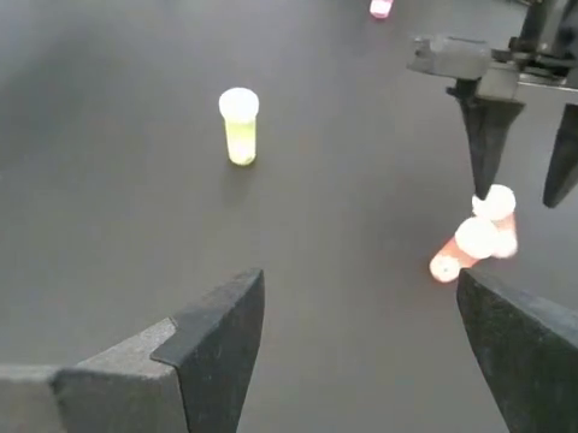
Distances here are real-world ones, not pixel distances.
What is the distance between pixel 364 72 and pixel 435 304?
0.253 meters

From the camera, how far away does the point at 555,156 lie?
0.252m

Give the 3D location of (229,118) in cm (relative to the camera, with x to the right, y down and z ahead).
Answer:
(-4.2, -6.9, 28.1)

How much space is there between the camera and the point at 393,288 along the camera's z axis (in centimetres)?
29.3

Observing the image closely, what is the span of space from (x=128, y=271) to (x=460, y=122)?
336mm

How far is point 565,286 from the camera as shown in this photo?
0.304 metres

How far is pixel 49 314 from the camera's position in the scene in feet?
0.871

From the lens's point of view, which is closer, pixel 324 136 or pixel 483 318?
pixel 483 318

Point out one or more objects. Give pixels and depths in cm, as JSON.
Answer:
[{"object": "yellow bottle", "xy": [239, 126], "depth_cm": 28.4}]

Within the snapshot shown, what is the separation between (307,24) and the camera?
17.26 inches

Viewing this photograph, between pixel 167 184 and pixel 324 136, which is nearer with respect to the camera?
pixel 167 184

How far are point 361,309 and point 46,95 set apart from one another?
1.064 feet

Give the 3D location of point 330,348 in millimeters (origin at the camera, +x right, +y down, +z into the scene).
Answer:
(29, 91, 268)

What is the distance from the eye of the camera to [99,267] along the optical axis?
0.283m

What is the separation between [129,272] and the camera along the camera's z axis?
0.930ft

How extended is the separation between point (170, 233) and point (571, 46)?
0.916ft

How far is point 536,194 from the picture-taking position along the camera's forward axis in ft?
1.147

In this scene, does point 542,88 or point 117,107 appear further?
point 542,88
